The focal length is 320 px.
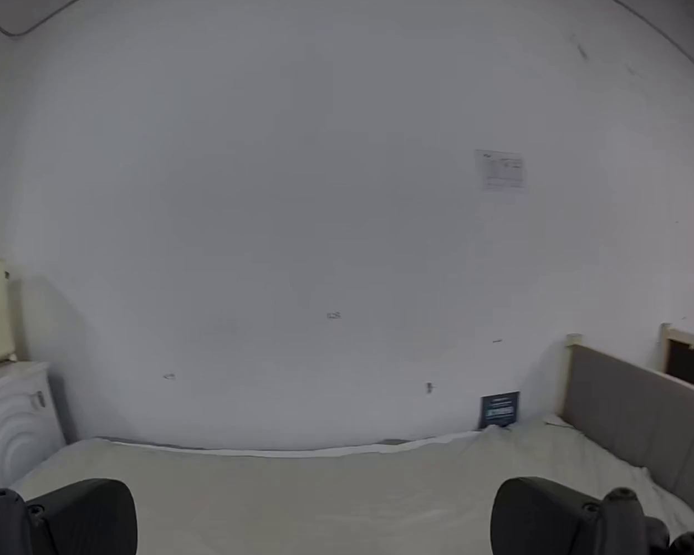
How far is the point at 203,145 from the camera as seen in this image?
105.7 centimetres

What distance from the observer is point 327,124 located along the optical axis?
42.56 inches

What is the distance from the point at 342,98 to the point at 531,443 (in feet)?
4.602

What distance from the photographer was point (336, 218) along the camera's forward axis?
1.081m

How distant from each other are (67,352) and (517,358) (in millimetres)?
1936

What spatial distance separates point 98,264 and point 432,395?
4.700 feet

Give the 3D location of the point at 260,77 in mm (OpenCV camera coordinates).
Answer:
(-312, -798, 1066)

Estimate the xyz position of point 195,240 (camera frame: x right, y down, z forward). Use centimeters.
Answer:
(-54.1, -14.8, 105.4)

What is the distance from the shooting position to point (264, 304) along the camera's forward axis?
1.065 metres

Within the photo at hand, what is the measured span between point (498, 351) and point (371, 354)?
500mm

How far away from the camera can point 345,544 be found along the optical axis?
1.721ft

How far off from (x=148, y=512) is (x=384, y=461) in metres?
0.724

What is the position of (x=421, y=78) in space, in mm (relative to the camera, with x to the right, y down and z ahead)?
(307, -798, 1100)

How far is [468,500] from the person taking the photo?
645 millimetres

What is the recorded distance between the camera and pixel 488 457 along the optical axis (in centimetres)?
83.4

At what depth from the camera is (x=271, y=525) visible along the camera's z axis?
0.575 m

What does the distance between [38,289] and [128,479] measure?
1.042 metres

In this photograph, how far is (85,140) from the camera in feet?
3.357
